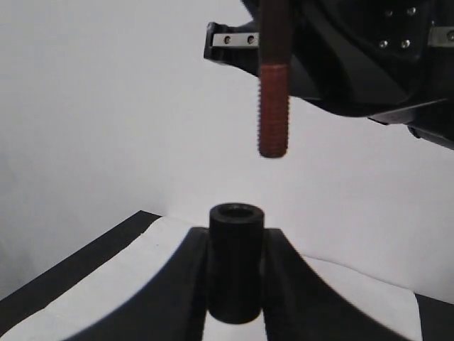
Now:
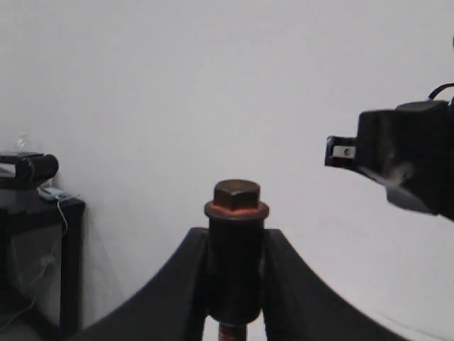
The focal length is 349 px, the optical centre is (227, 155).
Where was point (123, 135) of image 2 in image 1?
out of view
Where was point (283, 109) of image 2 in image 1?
[172, 45]
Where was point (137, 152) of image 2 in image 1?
[4, 96]
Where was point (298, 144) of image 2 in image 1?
[189, 85]
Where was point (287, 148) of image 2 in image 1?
[179, 89]
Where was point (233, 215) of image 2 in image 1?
moved
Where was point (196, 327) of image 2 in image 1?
on the gripper
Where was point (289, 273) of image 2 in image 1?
on the gripper
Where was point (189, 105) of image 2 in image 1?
[64, 39]
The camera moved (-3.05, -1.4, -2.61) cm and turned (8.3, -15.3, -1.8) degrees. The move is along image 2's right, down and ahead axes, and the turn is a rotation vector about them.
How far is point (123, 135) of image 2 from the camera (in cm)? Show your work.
In image 1: out of view, so can't triangulate
Estimated depth ≈ 105.1 cm
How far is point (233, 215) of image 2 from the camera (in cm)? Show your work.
In image 1: it moved, so can't triangulate
Estimated depth ≈ 10.0 cm
